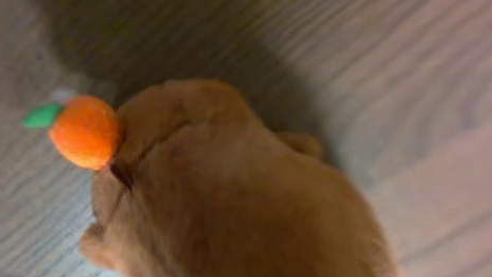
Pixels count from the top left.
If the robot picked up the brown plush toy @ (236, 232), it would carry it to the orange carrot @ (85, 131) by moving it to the left in the frame.
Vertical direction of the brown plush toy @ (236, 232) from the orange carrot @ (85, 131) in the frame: down
